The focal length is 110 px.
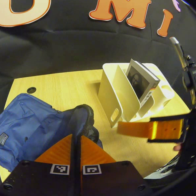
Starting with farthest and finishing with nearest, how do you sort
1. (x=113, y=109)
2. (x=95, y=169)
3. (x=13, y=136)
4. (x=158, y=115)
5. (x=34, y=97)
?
(x=158, y=115)
(x=113, y=109)
(x=34, y=97)
(x=13, y=136)
(x=95, y=169)

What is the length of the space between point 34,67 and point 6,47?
0.710ft

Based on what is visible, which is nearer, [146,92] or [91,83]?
[146,92]

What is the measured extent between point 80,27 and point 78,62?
25.4cm

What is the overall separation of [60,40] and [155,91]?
0.548 m

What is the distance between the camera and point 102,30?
0.436 m

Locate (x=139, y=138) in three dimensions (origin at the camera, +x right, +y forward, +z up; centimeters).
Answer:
(19.8, 43.3, -20.5)

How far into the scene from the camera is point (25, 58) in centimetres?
42.8

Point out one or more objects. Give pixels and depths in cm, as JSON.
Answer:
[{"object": "bag", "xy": [27, 126], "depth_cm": 26.9}]

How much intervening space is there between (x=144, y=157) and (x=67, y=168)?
1.491 ft

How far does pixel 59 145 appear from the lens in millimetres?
106

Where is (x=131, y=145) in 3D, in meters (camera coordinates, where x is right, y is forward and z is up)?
(0.157, 0.405, -0.231)

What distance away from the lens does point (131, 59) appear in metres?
0.419

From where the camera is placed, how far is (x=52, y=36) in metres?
0.382

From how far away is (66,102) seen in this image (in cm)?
50.5

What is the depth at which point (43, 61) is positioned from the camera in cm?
49.7

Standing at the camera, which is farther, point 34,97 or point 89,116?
point 34,97

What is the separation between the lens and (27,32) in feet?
1.012
